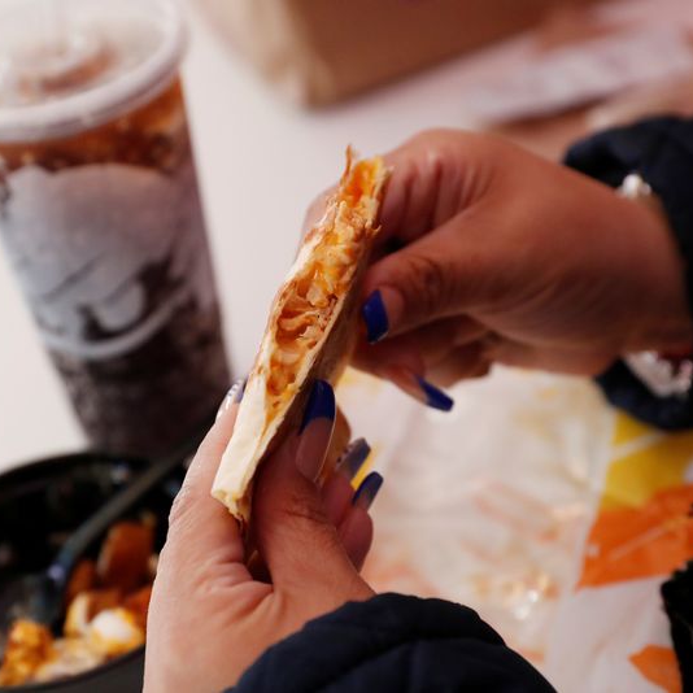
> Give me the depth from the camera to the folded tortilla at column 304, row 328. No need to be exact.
49 cm
